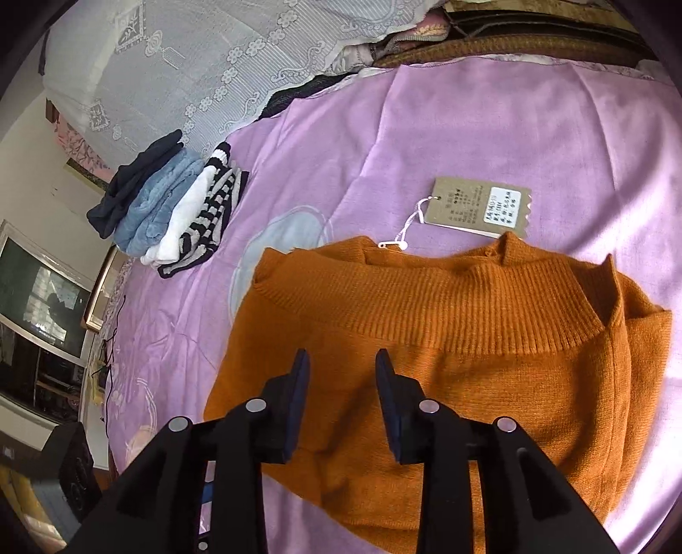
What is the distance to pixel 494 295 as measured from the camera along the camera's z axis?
0.433 ft

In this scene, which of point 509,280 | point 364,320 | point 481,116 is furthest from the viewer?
point 481,116

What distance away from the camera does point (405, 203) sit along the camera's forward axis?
0.224 m

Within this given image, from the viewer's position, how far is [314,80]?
0.453m

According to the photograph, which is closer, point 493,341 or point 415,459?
point 415,459

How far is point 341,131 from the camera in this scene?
31.8cm

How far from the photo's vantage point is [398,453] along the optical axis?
0.068 m

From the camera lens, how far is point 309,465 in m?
0.155

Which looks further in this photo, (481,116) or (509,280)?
(481,116)

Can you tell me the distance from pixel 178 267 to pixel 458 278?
0.463 m

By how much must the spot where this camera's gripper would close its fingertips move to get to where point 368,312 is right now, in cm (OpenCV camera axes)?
(1.5, -2.2, 4.5)

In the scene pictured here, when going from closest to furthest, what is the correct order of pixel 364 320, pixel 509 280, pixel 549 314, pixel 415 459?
pixel 415 459 < pixel 549 314 < pixel 509 280 < pixel 364 320

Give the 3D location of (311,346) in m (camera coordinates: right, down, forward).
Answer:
(-0.022, 0.039, 0.181)

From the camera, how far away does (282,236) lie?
294 millimetres

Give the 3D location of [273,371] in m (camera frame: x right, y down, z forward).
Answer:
(-0.053, 0.061, 0.187)

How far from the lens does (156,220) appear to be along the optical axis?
1.112 feet

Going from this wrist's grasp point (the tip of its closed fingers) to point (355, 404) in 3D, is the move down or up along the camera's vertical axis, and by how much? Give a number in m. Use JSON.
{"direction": "down", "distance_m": 0.033}

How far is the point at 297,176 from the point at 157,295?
1.271 feet

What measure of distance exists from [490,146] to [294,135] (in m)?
0.328

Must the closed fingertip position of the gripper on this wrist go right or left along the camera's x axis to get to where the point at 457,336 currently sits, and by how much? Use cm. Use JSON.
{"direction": "right", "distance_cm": 6.4}

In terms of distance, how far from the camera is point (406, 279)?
0.573ft

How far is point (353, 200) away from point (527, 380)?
0.219 metres

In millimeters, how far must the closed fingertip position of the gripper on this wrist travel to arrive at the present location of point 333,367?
41

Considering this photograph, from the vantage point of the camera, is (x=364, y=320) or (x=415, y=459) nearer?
(x=415, y=459)

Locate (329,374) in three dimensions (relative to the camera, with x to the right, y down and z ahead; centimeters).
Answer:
(-0.9, 5.5, 16.6)

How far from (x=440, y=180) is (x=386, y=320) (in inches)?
5.24

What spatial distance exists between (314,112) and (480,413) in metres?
0.465
